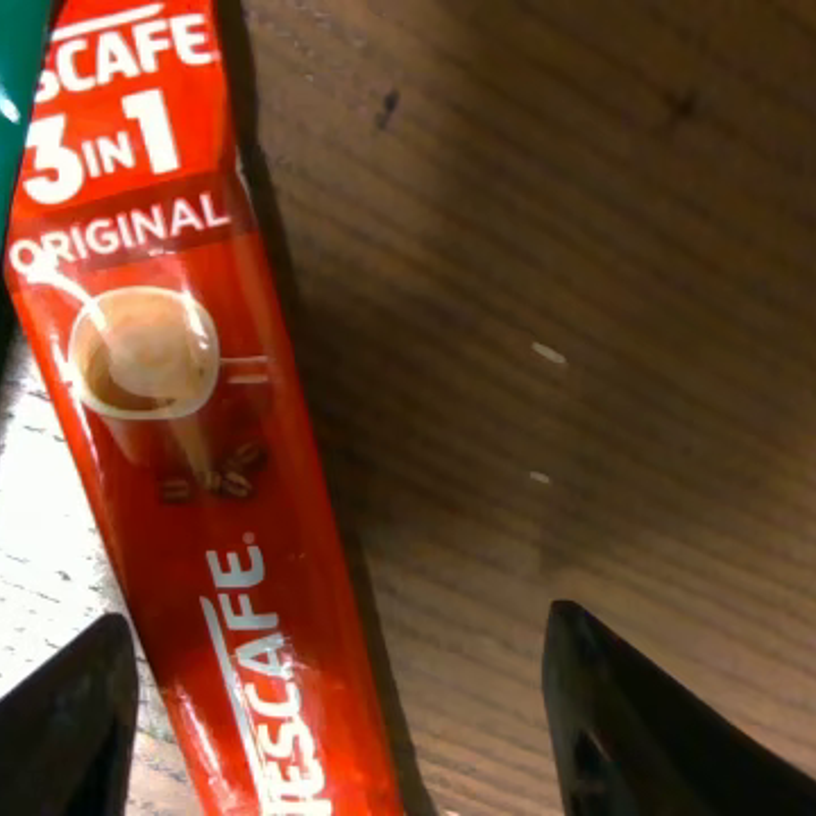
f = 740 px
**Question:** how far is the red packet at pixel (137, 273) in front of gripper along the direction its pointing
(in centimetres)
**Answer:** About 0.7 cm

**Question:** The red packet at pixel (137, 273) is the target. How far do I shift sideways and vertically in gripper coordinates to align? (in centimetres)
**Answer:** Left by 2.0 cm, up by 5.1 cm

